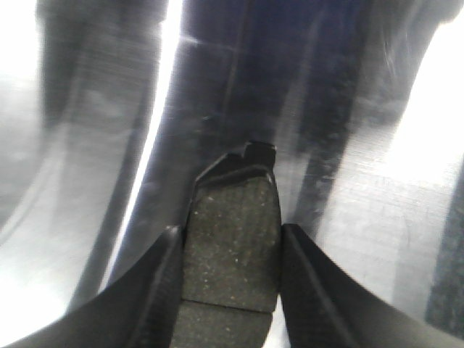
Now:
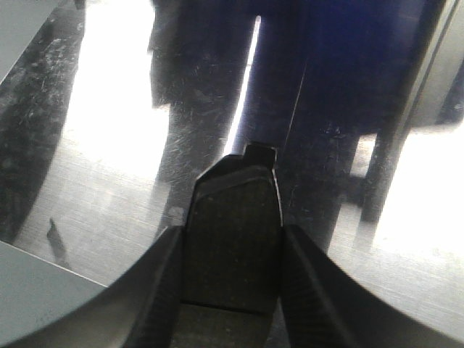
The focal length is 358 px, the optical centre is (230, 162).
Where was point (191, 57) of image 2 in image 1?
[85, 29]
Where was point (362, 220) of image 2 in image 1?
hidden
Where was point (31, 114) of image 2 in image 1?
out of view
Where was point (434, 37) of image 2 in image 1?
out of view
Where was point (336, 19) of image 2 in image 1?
out of view
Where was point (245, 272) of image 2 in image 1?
moved
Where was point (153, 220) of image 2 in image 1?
hidden
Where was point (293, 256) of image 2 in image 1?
on the gripper
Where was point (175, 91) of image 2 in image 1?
[67, 99]
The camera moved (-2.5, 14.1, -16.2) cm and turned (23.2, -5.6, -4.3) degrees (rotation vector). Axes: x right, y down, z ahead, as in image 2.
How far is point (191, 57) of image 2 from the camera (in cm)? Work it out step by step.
Same point in image 1: (85, 29)
Lens distortion: small
Without the rotation = (85, 29) rotated by (-23.2, 5.6, 4.3) degrees = (137, 173)
Shift in y = 173 - 57 = 116 px
Pixels from centre = 173 - 162 = 11 px
Depth = (focal length · move down - pixels from centre · move ahead) / shift = (358 · 14.1 - 11 · (-16.2)) / 116 = (5047.8 - (-178.2)) / 116 = 5226 / 116 = 45.1 cm
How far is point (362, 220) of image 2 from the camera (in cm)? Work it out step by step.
Same point in image 1: hidden, so can't triangulate
Estimated depth ≈ 34.3 cm
